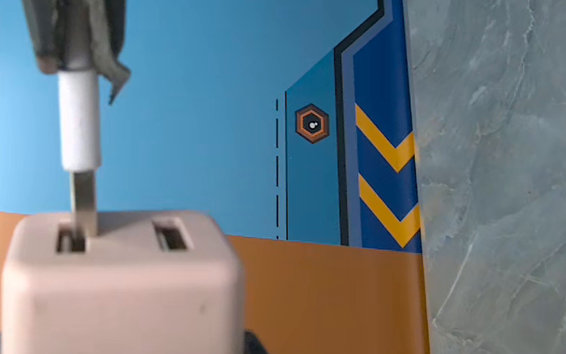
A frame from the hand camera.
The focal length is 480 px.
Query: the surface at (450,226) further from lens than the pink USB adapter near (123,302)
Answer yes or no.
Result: yes
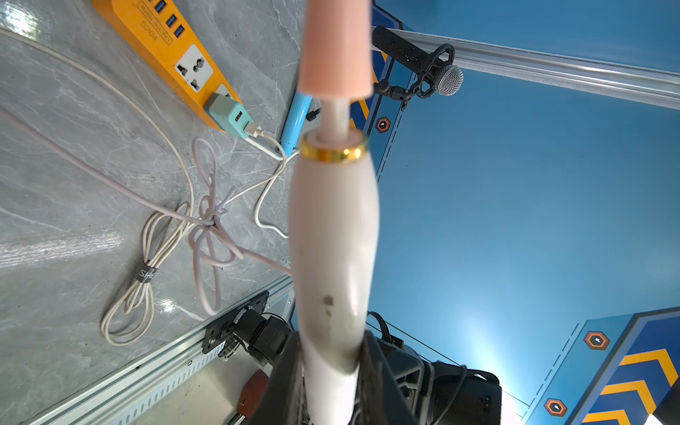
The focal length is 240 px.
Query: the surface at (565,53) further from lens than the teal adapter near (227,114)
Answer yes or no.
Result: yes
